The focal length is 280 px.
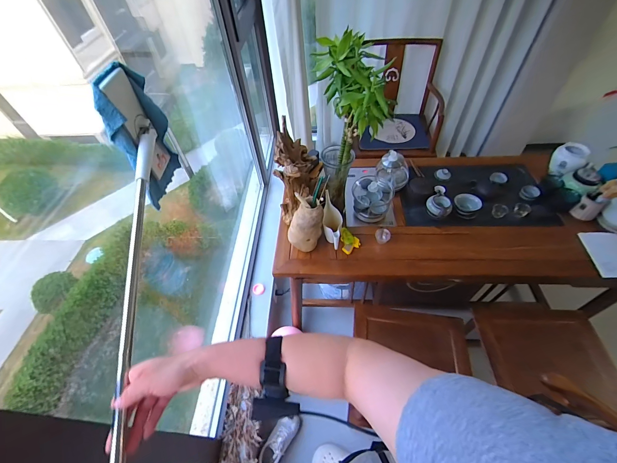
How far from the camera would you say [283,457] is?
3.894 feet

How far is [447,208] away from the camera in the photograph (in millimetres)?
1067

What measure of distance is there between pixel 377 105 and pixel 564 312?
1.111 meters

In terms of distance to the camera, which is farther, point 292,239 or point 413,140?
point 413,140

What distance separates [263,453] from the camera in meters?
1.157

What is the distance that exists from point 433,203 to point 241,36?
1196 mm

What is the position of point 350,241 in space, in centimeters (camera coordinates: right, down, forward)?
(15.5, 3.7, 104.1)

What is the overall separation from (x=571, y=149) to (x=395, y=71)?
104.3 cm

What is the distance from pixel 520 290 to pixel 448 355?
0.693 m

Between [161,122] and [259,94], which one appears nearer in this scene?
[161,122]

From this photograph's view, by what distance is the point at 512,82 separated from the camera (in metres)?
1.666

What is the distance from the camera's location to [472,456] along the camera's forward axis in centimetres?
18.7

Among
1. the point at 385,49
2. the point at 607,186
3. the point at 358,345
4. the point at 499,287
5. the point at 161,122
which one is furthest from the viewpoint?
the point at 385,49

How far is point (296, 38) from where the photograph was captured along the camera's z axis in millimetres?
1296

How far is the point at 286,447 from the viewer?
1.213 meters

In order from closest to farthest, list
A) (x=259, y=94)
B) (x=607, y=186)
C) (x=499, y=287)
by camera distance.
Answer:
(x=607, y=186) → (x=499, y=287) → (x=259, y=94)

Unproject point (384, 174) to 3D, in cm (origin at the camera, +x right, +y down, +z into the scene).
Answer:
(32.7, -24.4, 120.7)

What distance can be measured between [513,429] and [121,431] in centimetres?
46.7

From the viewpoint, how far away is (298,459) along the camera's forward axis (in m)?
1.207

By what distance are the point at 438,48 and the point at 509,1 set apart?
0.380m

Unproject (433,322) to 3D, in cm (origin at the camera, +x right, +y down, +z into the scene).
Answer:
(51.2, 37.1, 115.2)

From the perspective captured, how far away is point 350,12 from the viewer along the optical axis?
4.942 feet

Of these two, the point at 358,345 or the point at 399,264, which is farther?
the point at 399,264
